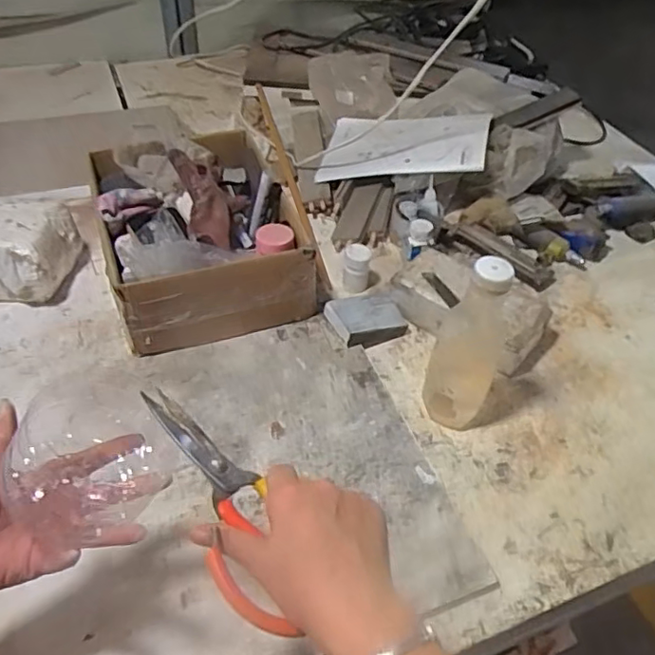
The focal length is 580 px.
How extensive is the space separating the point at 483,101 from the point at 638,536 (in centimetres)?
86.1

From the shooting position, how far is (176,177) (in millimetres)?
847

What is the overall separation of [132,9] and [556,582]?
1509mm

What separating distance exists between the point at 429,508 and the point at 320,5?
1451 millimetres

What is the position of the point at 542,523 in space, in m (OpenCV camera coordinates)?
(0.234, 0.213, 0.630)

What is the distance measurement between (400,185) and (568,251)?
0.301 m

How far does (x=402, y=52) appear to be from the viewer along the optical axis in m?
1.349

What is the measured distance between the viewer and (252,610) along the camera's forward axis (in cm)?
34.3

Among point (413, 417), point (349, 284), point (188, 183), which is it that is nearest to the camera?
point (413, 417)

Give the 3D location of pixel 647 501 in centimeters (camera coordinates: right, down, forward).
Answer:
(36.4, 19.8, 65.8)

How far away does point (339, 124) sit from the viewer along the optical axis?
1169 millimetres

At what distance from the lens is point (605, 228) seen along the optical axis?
1.028m

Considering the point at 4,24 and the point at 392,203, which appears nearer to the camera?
the point at 392,203

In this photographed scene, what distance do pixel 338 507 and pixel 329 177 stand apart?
788mm

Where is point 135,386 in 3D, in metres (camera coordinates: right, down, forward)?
(-0.240, 0.074, 0.722)

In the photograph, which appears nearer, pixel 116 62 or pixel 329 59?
pixel 329 59

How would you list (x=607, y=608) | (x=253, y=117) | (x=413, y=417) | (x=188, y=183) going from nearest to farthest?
1. (x=413, y=417)
2. (x=188, y=183)
3. (x=253, y=117)
4. (x=607, y=608)

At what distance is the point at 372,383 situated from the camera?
0.744 m

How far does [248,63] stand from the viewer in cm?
145.4

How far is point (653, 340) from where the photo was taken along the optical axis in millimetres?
851

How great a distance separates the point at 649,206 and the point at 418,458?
0.714 metres

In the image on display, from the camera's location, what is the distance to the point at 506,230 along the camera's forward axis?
1.006m

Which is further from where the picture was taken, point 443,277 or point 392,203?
point 392,203
